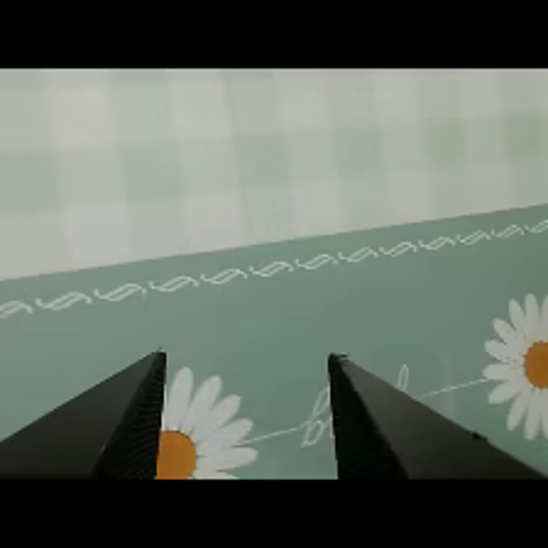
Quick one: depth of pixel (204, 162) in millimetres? 399 millimeters
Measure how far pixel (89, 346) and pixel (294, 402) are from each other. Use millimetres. 144 millimeters
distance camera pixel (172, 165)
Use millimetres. 391 millimeters
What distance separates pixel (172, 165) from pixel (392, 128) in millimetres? 175 millimeters
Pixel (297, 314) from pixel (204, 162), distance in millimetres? 123 millimeters
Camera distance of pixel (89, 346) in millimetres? 365 millimeters
